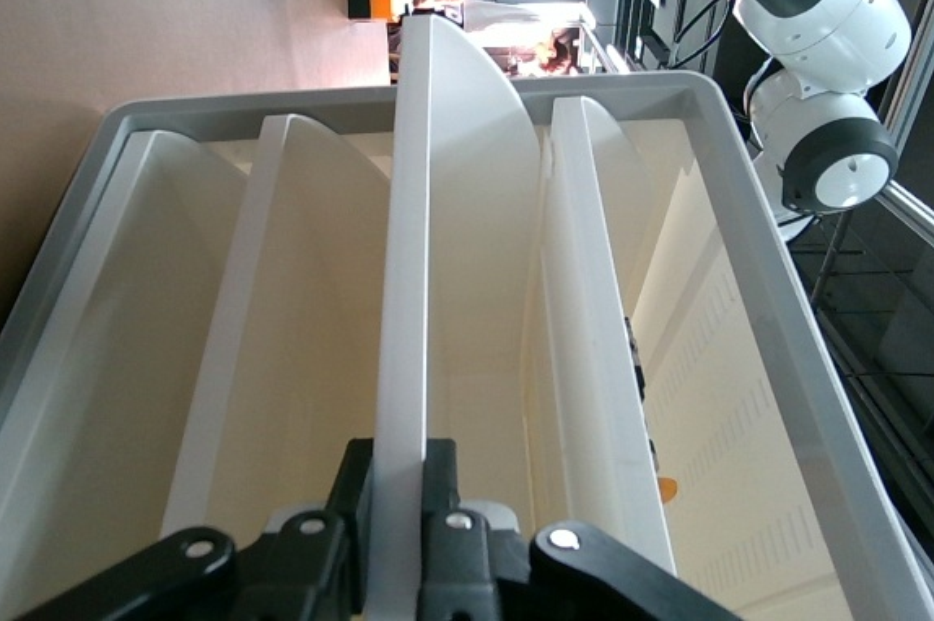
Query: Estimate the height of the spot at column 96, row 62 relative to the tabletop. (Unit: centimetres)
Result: 0.0
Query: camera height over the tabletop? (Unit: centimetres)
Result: 17.2
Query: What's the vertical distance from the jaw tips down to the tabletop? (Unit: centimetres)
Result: 15.4
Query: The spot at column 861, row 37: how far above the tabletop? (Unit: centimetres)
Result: 52.7
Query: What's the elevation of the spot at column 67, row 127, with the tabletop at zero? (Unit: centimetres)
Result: 0.0
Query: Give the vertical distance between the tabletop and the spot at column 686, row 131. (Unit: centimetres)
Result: 27.6
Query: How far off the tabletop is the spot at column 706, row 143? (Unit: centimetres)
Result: 27.9
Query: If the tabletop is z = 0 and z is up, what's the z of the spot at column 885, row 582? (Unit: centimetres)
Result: 28.2
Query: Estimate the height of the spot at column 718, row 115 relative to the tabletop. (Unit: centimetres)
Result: 28.4
